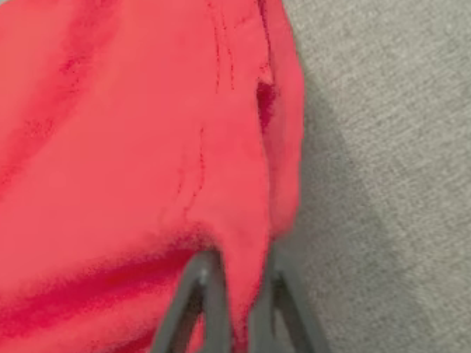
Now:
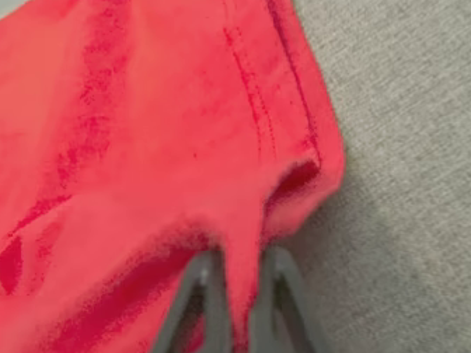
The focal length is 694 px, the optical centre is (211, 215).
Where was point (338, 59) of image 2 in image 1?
[400, 142]
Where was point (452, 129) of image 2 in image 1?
out of view
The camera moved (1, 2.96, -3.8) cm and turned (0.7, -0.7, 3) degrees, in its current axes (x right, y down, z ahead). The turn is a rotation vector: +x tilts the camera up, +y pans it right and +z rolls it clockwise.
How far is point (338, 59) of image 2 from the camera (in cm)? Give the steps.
Match in image 1: (400, 142)
Lens distortion: small
With the camera's turn undone = (400, 142) rotated by (-0.7, 0.7, -3) degrees = (405, 140)
Disparity in y = 140 - 59 = 81 px
Pixels from centre = 140 - 215 = -75 px
Depth = (focal length * move down - pixels from centre * move ahead) / disparity = (694 * 2.96 - (-75) * (-3.8)) / 81 = (2054.24 - 285) / 81 = 1769.24 / 81 = 21.8 cm
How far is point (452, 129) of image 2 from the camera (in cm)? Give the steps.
Match in image 1: out of view, so can't triangulate
Depth by eye ~ 17.9 cm
